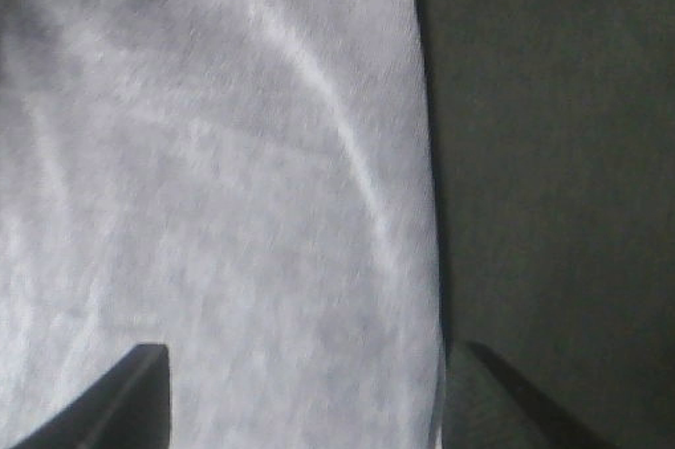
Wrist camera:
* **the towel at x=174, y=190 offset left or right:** left by 6.2 cm
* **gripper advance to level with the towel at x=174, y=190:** 21.9 cm
